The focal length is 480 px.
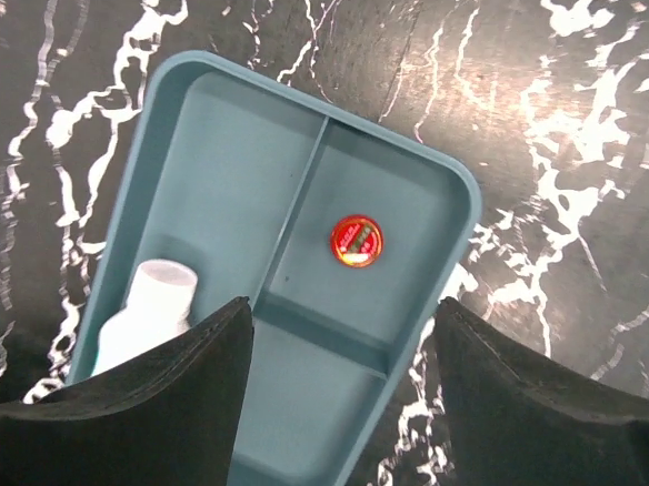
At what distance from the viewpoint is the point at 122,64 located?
9.60 inches

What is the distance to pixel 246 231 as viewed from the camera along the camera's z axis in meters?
0.25

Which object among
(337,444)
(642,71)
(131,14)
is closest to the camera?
(642,71)

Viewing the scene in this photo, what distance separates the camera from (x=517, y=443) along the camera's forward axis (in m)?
0.08

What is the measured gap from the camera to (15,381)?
11.86 inches

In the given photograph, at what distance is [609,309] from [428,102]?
0.447 ft

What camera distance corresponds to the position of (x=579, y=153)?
0.22 metres

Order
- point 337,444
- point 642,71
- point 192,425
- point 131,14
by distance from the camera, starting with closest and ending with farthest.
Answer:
1. point 192,425
2. point 642,71
3. point 131,14
4. point 337,444

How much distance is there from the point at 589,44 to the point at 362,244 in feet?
0.45

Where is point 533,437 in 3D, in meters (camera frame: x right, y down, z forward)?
(0.031, 0.029, 0.069)

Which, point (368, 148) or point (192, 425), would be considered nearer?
point (192, 425)

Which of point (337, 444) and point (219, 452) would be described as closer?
point (219, 452)

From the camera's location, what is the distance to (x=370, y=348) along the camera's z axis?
255mm

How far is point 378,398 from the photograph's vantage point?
23.3cm

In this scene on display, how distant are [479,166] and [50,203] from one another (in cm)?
22.7

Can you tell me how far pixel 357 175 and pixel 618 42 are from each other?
130mm

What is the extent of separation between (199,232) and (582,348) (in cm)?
20.8

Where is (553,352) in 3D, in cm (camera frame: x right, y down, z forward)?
(11.8, 5.7, 24.2)

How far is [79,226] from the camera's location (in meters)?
0.27

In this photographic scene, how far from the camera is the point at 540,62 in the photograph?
0.696 feet

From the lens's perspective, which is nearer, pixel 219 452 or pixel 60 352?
pixel 219 452

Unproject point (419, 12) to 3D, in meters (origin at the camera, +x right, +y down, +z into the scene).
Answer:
(0.043, -0.104, 0.216)

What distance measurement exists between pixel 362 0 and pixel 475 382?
0.18 meters
